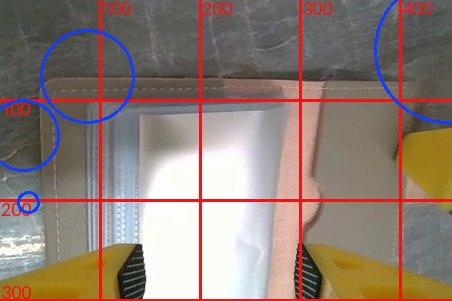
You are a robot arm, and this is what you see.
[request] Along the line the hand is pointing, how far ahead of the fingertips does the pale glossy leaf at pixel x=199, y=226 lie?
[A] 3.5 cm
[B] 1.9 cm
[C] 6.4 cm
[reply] [A] 3.5 cm
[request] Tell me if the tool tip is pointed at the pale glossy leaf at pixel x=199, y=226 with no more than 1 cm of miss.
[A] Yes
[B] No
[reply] [B] No
